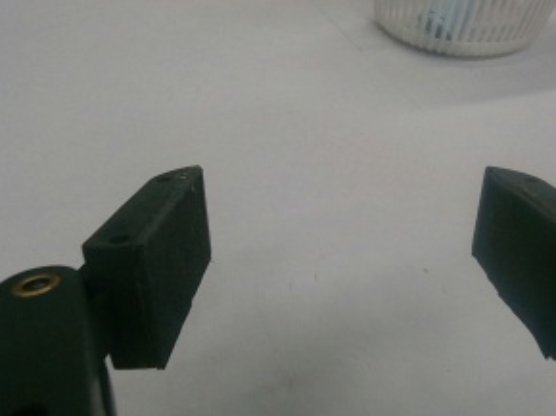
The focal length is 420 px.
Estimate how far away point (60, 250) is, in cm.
15.2
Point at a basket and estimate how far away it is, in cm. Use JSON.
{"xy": [466, 22], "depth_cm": 26.2}
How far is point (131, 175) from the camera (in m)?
0.181
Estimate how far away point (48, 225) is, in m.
0.159
